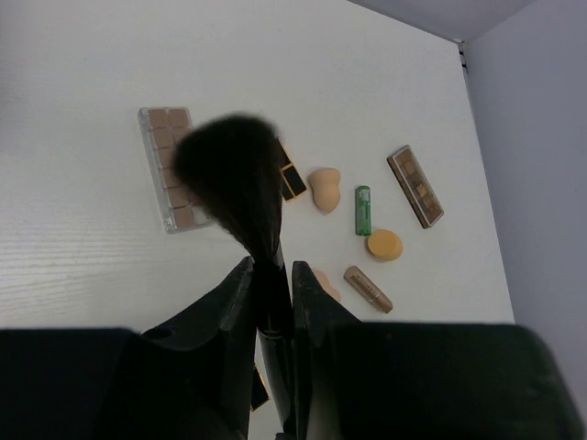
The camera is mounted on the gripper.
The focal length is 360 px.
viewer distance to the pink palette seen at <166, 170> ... 36 cm
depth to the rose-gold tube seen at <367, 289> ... 46 cm
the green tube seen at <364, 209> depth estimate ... 48 cm
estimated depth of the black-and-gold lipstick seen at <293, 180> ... 42 cm
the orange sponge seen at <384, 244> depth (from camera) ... 47 cm
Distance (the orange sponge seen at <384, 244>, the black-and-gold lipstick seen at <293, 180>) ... 15 cm
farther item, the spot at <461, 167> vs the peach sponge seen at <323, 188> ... the spot at <461, 167>
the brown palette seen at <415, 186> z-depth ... 56 cm
